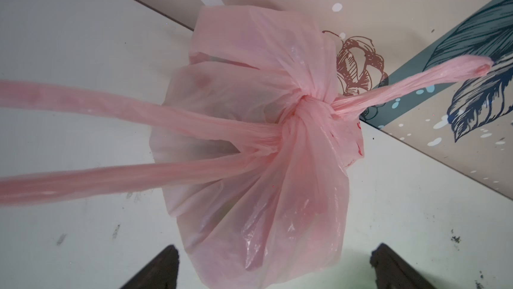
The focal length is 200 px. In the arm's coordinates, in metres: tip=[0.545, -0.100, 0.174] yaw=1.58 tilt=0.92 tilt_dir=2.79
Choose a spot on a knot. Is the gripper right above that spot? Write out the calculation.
Knot: pixel (311, 109)
Where the gripper would land: (243, 244)
Gap right in the image: about 0.038 m
Gap up in the image: about 0.089 m
Image right, in the arm's axes = (cos(yaw), sin(yaw)) = (cos(1.58), sin(1.58)) = (-0.009, 1.000)
Image up, in the arm's axes = (-sin(yaw), cos(yaw)) = (-1.000, -0.009)
Move = gap right * image right + gap up * image up = 0.038 * (-0.009, 1.000) + 0.089 * (-1.000, -0.009) = (-0.089, 0.037) m
Target = tip + move = (0.545, -0.100) + (-0.089, 0.037) = (0.456, -0.063) m
Distance to move = sqrt((-0.089)^2 + 0.037^2) = 0.096 m
Lined up (within 0.02 m)? 0.096 >= 0.02, so no
